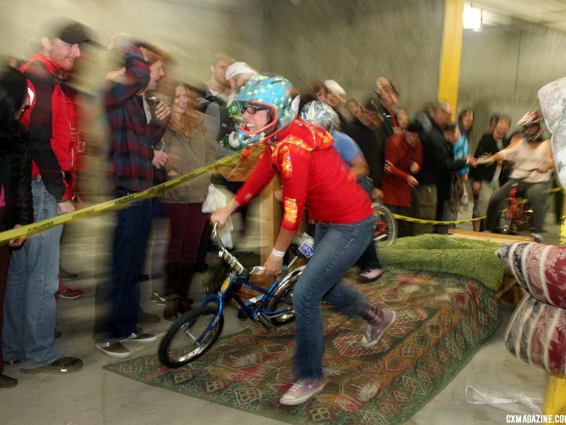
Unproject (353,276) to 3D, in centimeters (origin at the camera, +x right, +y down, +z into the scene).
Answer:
(52, 47, 392)

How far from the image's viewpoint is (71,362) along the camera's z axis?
283 centimetres

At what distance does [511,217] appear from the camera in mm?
5643

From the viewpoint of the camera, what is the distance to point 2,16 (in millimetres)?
2001

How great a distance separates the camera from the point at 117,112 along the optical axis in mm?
2887

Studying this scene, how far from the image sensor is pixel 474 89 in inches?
331

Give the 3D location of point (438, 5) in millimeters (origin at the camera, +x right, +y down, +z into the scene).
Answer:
(2145, -2856, 7408)

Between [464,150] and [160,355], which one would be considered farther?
[464,150]

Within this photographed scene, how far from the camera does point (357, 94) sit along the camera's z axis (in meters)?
7.36

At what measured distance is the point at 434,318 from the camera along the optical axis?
3.09 m

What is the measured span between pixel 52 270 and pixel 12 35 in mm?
1202

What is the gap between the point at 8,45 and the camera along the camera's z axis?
2.29 metres

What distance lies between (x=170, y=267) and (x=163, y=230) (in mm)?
266

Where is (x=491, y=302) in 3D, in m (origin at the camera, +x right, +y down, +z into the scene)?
(1.41, 0.61, 3.64)

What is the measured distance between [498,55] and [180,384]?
311 inches

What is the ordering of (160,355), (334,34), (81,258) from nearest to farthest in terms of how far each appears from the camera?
(160,355), (81,258), (334,34)

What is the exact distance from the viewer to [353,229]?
2404mm

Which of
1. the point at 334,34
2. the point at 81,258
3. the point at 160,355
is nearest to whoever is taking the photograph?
the point at 160,355

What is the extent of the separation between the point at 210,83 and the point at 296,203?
1.91 m

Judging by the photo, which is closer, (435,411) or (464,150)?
(435,411)

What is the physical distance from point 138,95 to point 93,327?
1.49 meters

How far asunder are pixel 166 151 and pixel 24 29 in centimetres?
122

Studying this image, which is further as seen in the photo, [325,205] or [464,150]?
[464,150]
